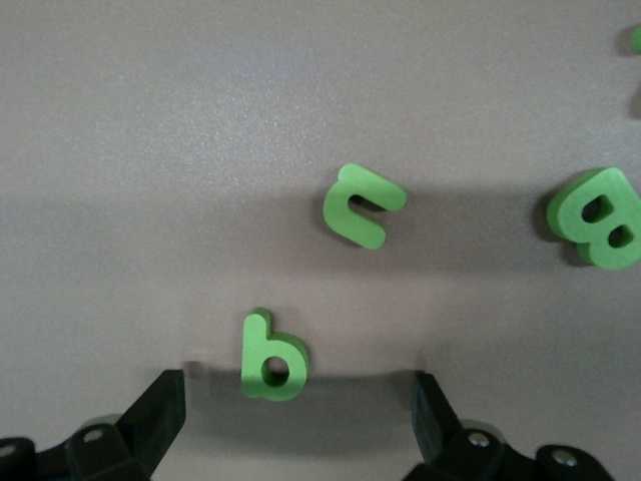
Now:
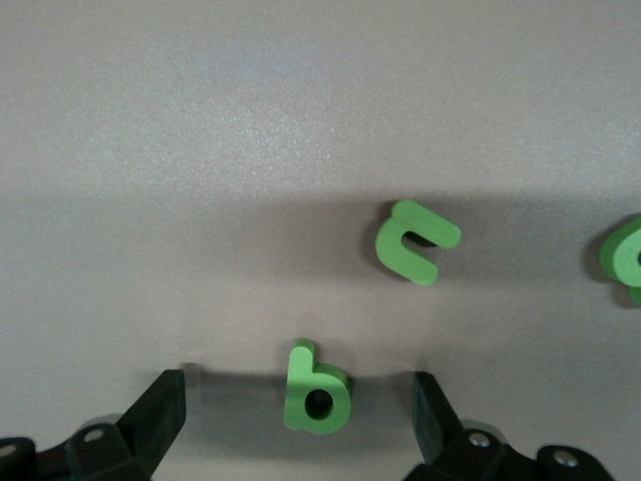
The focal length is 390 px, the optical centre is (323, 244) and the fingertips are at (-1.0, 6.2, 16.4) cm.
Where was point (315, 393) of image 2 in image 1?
[272, 360]
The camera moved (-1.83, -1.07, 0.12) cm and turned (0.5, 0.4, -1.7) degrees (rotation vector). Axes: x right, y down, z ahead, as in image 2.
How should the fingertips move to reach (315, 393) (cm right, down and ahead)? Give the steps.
Same point in image 1: (272, 360)
Lens distortion: small
With the camera's turn undone = (272, 360) rotated by (-0.5, -0.4, 1.7) degrees = (266, 362)
Parallax in x = 266 - 315 = -49 px
Pixels from centre = 266 - 323 = -57 px
Depth = (focal length * move right - pixels from centre * move ahead) / parallax = (390 * (-1.83) - (-57) * 0.12) / (-49) = (-713.7 - (-6.84)) / (-49) = -706.86 / (-49) = 14.4 cm
Right of the camera = (x - centre x) * depth / focal length = (315 - 323) * 14.4 / 390 = -0.3 cm
Down from the camera = (y - centre y) * depth / focal length = (393 - 244) * 14.4 / 390 = 5.5 cm
Offset = (right, down, depth) - fingertips = (-0.3, 5.5, 14.4) - (-1.0, 6.2, 16.4) = (0.7, -0.7, -2.0) cm
Would closing now pinch that exact spot? yes
